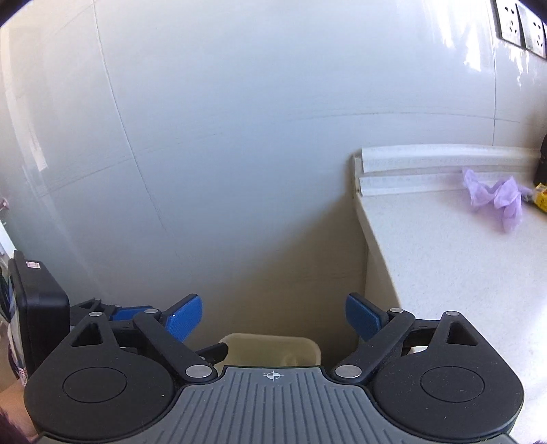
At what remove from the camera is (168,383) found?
5.0 centimetres

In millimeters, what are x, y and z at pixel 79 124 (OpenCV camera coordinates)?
(-344, -196, 315)

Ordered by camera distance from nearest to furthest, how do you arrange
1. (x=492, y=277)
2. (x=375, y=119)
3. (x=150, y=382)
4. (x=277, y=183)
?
(x=150, y=382) → (x=492, y=277) → (x=375, y=119) → (x=277, y=183)

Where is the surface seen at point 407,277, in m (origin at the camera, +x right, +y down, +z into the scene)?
(0.126, 0.039, 0.220)

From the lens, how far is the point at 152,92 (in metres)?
0.295

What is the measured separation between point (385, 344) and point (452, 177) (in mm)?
384

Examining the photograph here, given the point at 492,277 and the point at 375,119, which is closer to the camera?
the point at 492,277

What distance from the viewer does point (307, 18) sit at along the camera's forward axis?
0.761 feet

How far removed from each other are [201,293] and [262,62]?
463 millimetres

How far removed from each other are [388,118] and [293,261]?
0.962ft

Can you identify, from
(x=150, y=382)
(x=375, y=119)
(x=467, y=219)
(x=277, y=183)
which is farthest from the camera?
(x=277, y=183)

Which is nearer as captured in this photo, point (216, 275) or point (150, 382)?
point (150, 382)

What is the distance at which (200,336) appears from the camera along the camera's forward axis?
2.127 feet

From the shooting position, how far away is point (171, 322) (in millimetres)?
95

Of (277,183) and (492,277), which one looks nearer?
(492,277)

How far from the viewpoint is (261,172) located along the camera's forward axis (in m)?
0.368

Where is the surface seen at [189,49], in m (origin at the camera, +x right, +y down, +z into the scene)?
(-0.116, -0.252, 0.260)

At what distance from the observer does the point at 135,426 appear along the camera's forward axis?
0.035 m

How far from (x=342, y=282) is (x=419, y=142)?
30.0 centimetres

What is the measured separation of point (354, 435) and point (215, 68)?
0.369 metres

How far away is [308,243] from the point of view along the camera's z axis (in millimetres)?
438

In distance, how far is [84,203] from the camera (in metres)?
0.412

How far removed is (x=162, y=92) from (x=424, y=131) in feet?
1.260
